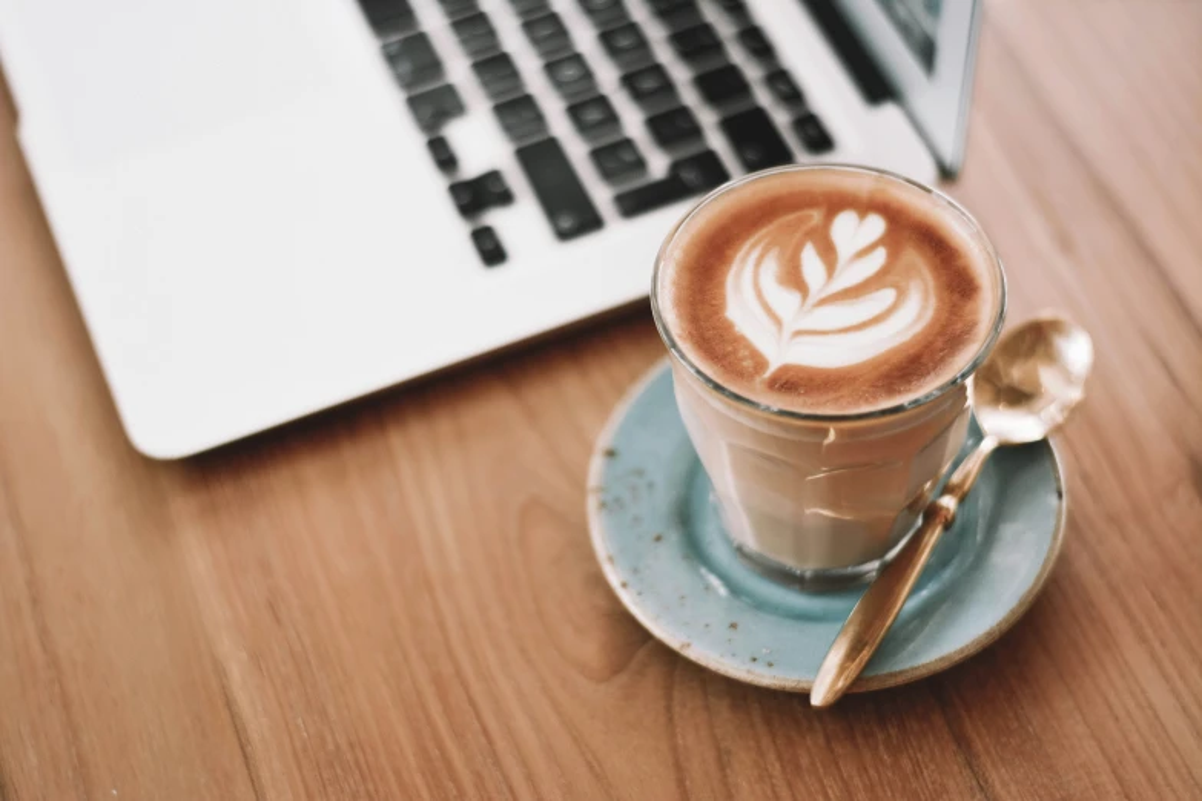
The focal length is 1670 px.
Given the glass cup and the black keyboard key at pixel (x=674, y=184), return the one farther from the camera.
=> the black keyboard key
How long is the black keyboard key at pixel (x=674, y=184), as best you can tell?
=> about 3.6 centimetres
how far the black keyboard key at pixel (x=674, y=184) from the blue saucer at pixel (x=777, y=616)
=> about 15.3 centimetres
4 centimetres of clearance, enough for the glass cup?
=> no
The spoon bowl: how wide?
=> about 2.7 centimetres
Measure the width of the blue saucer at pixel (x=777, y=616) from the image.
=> about 11.8 centimetres
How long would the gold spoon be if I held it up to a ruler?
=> about 12.6 centimetres
